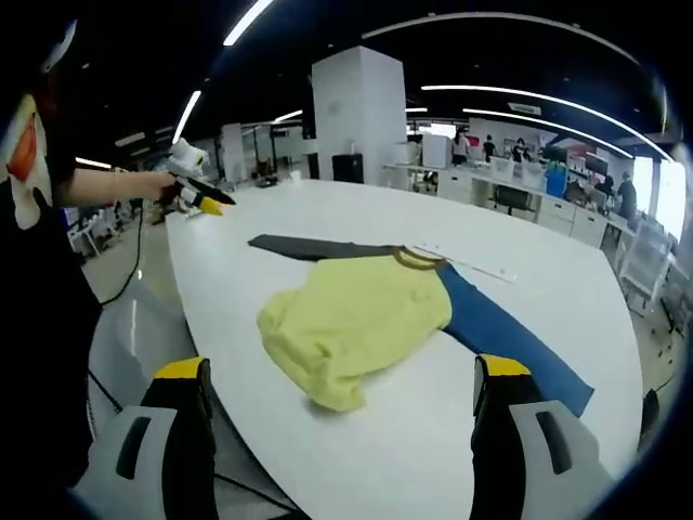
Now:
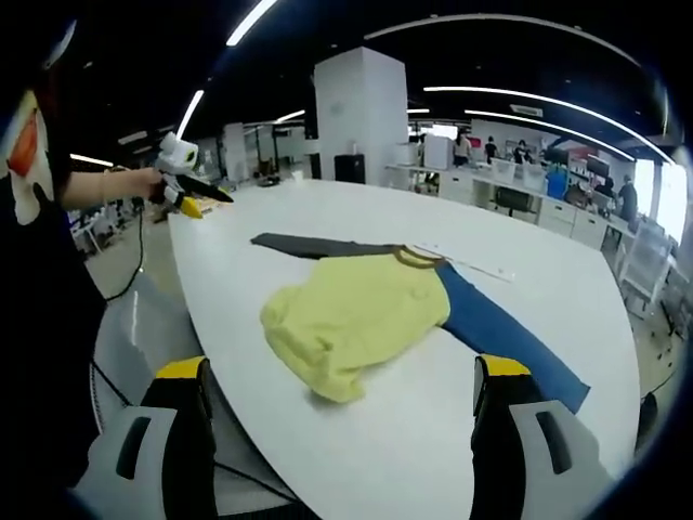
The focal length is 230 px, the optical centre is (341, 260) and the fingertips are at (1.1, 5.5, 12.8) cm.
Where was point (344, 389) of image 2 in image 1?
[344, 398]
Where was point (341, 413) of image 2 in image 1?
[341, 421]
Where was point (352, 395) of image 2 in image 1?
[352, 404]
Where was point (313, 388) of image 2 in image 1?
[312, 397]
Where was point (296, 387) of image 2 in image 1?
[294, 394]
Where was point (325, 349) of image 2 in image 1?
[324, 355]
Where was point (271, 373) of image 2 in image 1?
[268, 380]
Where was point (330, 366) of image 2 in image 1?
[329, 374]
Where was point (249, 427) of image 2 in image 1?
[246, 435]
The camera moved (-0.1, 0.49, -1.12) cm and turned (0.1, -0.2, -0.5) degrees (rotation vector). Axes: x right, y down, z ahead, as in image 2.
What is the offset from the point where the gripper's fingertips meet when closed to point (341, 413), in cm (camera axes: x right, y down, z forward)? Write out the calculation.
Same point in image 1: (341, 421)
Lens distortion: too large to triangulate
Depth ≈ 23.6 cm
Right of the camera ≈ 0.0 cm
Down from the camera ≈ 18.7 cm
Offset = (right, down, depth) - fingertips = (0.0, 18.7, 23.6) - (1.1, 5.5, 12.8) = (-1.1, 13.2, 10.8) cm
Would the fingertips close on that exact spot? no
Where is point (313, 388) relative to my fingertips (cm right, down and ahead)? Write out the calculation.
Same point in image 1: (312, 397)
Lens distortion: too large to triangulate
Depth ≈ 24.6 cm
Right of the camera ≈ -3.4 cm
Down from the camera ≈ 15.5 cm
Offset = (right, down, depth) - fingertips = (-3.4, 15.5, 24.6) - (1.1, 5.5, 12.8) = (-4.5, 10.0, 11.8) cm
Would the fingertips close on that exact spot? no
